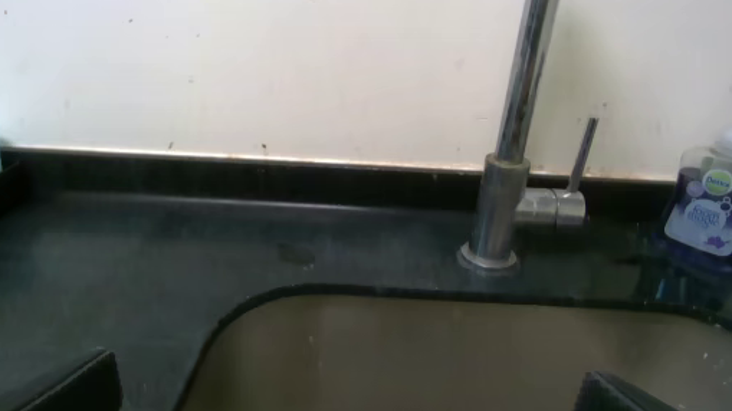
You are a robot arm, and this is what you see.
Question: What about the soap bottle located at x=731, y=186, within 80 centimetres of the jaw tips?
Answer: Yes

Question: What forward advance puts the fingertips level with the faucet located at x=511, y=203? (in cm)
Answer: About 26 centimetres

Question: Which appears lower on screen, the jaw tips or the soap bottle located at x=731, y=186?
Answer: The jaw tips

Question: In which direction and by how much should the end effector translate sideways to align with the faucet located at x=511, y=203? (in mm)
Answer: 111 millimetres right

